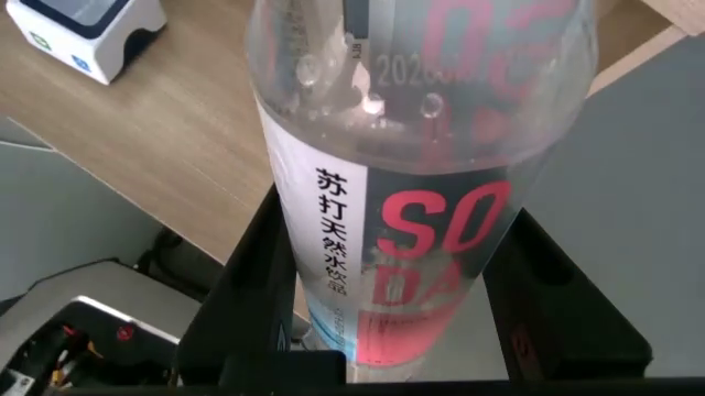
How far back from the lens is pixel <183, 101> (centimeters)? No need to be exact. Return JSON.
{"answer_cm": 42}
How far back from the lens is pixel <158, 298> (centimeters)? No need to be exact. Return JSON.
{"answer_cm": 82}
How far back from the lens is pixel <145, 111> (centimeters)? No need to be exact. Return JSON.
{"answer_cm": 41}
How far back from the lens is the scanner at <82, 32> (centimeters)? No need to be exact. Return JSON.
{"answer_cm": 35}
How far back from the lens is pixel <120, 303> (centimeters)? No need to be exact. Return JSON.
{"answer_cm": 79}
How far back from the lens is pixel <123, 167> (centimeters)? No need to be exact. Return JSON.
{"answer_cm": 38}
